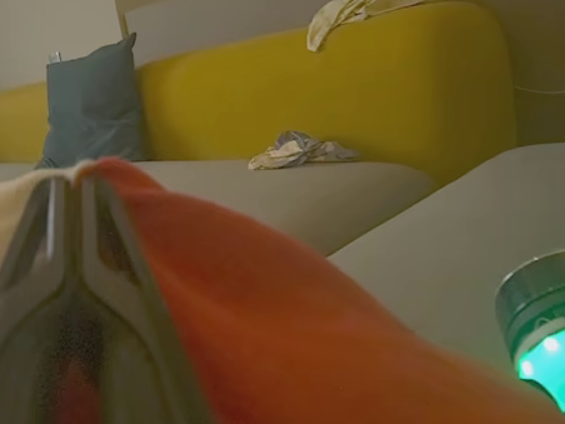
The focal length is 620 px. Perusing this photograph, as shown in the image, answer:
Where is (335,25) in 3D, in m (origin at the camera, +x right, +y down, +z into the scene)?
(0.131, -0.459, 1.576)

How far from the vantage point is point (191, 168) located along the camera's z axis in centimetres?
157.8

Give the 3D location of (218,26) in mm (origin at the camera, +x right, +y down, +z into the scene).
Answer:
(-197, -605, 2007)

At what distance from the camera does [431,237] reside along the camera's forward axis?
3.104 ft

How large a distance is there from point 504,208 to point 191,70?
1032 millimetres

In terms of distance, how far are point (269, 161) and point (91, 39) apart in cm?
138.8

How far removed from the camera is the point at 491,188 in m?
1.139

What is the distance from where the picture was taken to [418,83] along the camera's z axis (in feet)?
4.692

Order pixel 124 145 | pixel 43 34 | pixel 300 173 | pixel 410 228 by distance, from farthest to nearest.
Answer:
1. pixel 43 34
2. pixel 124 145
3. pixel 300 173
4. pixel 410 228

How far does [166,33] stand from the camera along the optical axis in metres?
2.131

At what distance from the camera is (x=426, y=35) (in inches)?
55.87

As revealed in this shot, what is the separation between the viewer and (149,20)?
85.20 inches

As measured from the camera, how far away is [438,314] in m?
0.710

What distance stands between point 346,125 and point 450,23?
0.309 meters

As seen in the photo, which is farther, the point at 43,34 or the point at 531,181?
the point at 43,34

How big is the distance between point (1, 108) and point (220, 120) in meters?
1.219

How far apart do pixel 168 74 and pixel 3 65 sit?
1.526 meters

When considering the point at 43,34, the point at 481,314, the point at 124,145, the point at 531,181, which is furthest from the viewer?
the point at 43,34

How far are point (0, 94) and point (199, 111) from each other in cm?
121.1

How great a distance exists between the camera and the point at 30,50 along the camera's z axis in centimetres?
271.1

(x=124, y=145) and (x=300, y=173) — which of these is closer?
(x=300, y=173)

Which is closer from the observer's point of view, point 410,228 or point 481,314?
point 481,314

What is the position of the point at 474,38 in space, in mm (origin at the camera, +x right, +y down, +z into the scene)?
(406, -381, 1468)
